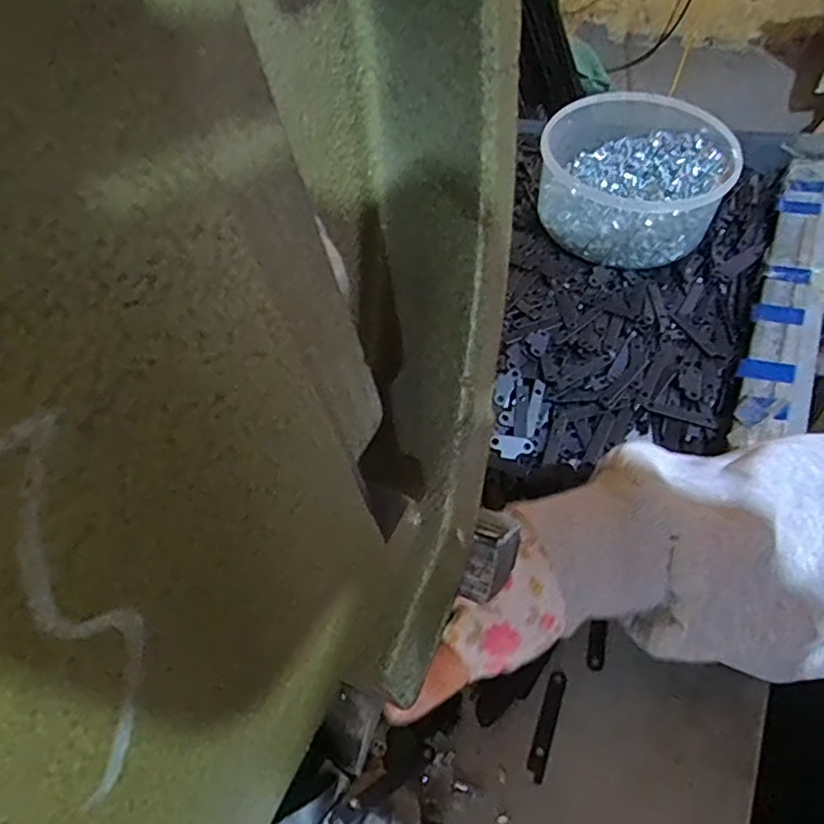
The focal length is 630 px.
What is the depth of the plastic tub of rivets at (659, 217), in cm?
52.5
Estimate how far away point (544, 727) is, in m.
0.321
